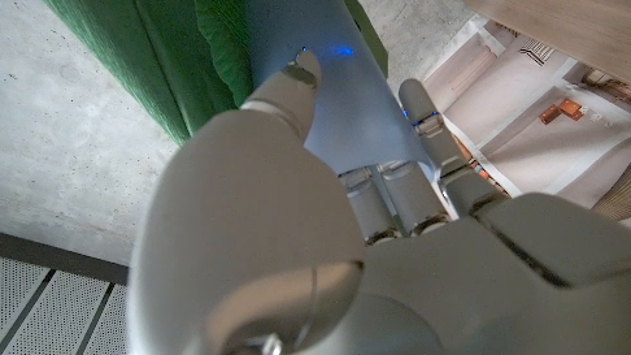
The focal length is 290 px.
Checking: how far is pixel x=98, y=350 from pixel x=407, y=47? (Unit: cm) Answer: 143.4 cm
Does pixel x=29, y=211 lie beyond 200 cm of the camera? Yes or no? Answer: No
Need the closer of pixel x=531, y=172 and pixel x=129, y=134 to the camera. Answer: Pixel x=531, y=172
how far pixel x=129, y=134 from pixel x=531, y=172
(Unit: cm) Answer: 111.1 cm
Camera-to-pixel x=8, y=155 range? (Unit: cm) Answer: 96.0 cm
Is pixel x=623, y=187 farther from the camera than pixel x=98, y=350, or is it the other way around? Answer: Pixel x=98, y=350
How far is pixel x=29, y=211 located from pixel x=8, y=155? (Unit: cm) Answer: 22.9 cm
Is pixel x=407, y=47 less than 100 cm from the camera? Yes or no? Answer: Yes
